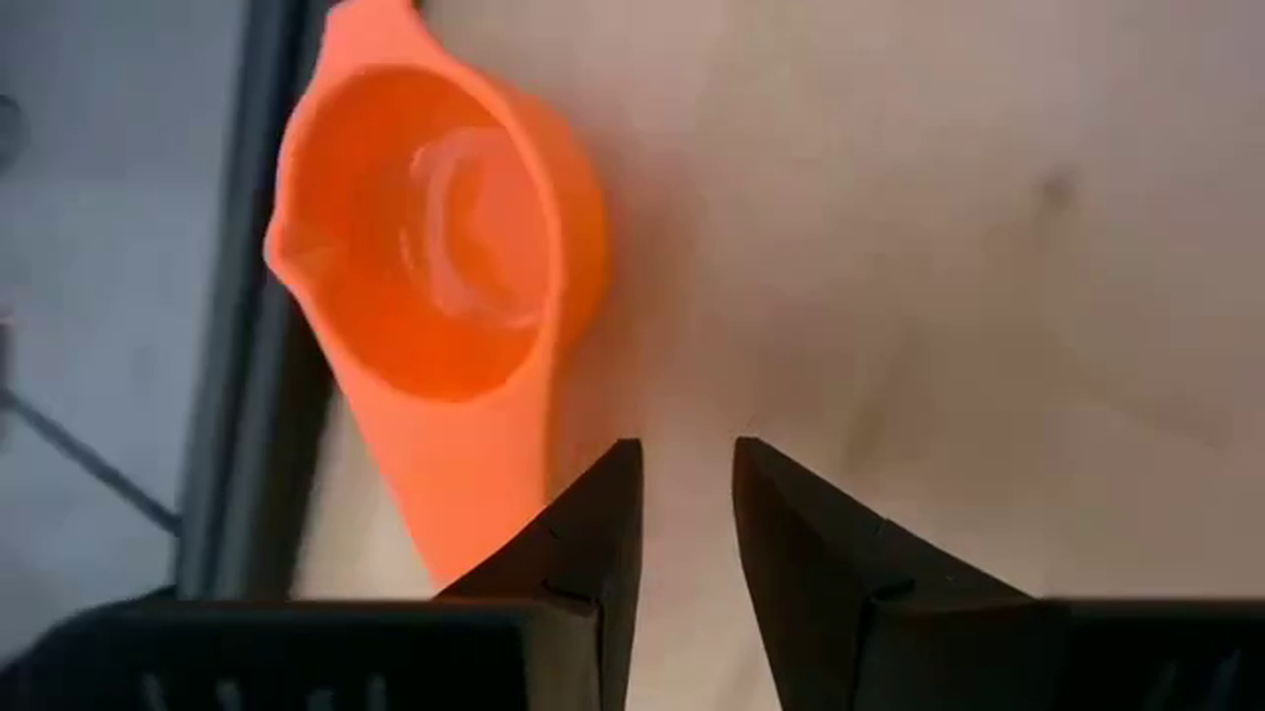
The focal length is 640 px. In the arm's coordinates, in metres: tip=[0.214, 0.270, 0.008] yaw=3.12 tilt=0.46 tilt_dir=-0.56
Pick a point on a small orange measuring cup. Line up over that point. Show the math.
Small orange measuring cup: pixel (439, 257)
Where the gripper would land: (716, 457)
Offset right in the image ≈ -0.058 m
Offset up in the image ≈ 0.038 m
Image right, in the arm's axes = (cos(yaw), sin(yaw)) = (cos(3.12), sin(3.12)) = (-1.000, 0.022)
Image up, in the arm's axes = (-sin(yaw), cos(yaw)) = (-0.022, -1.000)
Move = offset right × image right + offset up × image up = -0.058 × (-1.000, 0.022) + 0.038 × (-0.022, -1.000) = (0.057, -0.039) m
Target = tip + move = (0.214, 0.270) + (0.057, -0.039) = (0.271, 0.231) m
Length of the move = √(0.057² + (-0.039)²) = 0.069 m
Lined up to begin with (within 0.02 m)? 0.069 ≥ 0.02, so no
